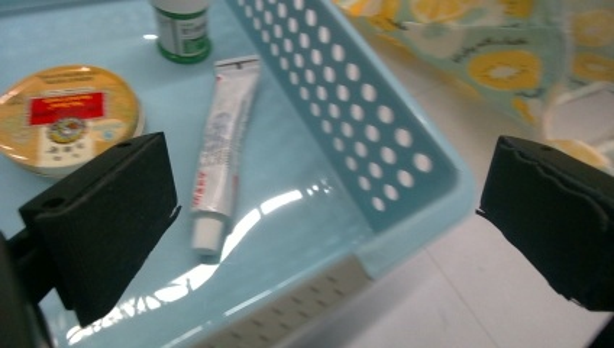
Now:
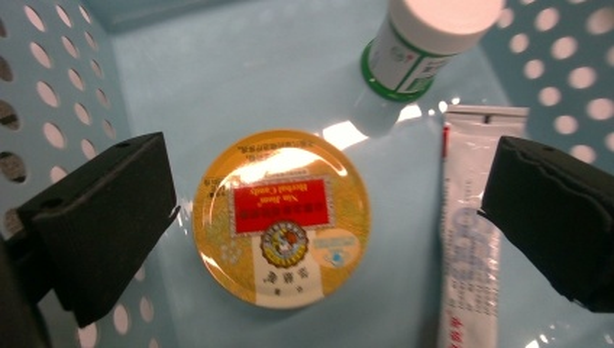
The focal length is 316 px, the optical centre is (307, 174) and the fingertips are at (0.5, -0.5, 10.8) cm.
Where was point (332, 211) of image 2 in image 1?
[107, 109]
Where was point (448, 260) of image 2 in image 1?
[203, 143]
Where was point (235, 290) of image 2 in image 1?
[20, 160]
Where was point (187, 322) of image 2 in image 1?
out of view
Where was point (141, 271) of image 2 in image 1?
out of view
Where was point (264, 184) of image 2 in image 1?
[55, 96]
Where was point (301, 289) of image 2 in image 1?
[77, 155]
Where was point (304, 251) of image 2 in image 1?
[82, 133]
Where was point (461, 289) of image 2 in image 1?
[207, 155]
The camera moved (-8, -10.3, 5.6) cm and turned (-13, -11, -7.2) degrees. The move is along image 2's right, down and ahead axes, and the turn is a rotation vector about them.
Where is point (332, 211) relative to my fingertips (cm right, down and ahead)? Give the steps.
Same point in image 1: (107, 109)
Lens distortion: small
Without the rotation = (107, 109) rotated by (13, 11, 7.2) degrees = (185, 18)
Shift in y = 18 - 211 = -193 px
Pixels from centre = 18 - 174 = -156 px
Depth = (focal length * move down - pixels from centre * move ahead) / shift = (316 * (-10.3) - (-156) * 5.6) / (-193) = (-3254.8 - (-873.6)) / (-193) = -2381.2 / (-193) = 12.3 cm
Right of the camera = (x - centre x) * depth / focal length = (332 - 307) * 12.3 / 316 = 1.0 cm
Down from the camera = (y - centre y) * depth / focal length = (211 - 174) * 12.3 / 316 = 1.4 cm
Offset = (right, down, depth) - fingertips = (1.0, 1.4, 12.3) - (0.5, -0.5, 10.8) = (0.5, 1.9, 1.5) cm
If I closed now, would that point be between the fingertips? no
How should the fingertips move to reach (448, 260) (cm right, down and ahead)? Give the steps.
Same point in image 1: (203, 143)
Lens distortion: small
Without the rotation = (203, 143) rotated by (13, 11, 7.2) degrees = (273, 61)
Shift in y = 61 - 260 = -199 px
Pixels from centre = 61 - 174 = -113 px
Depth = (focal length * move down - pixels from centre * move ahead) / shift = (316 * (-10.3) - (-113) * 5.6) / (-199) = (-3254.8 - (-632.8)) / (-199) = -2622 / (-199) = 13.2 cm
Right of the camera = (x - centre x) * depth / focal length = (448 - 307) * 13.2 / 316 = 5.9 cm
Down from the camera = (y - centre y) * depth / focal length = (260 - 174) * 13.2 / 316 = 3.6 cm
Offset = (right, down, depth) - fingertips = (5.9, 3.6, 13.2) - (0.5, -0.5, 10.8) = (5.4, 4.1, 2.4) cm
If I closed now, would that point be between the fingertips? no
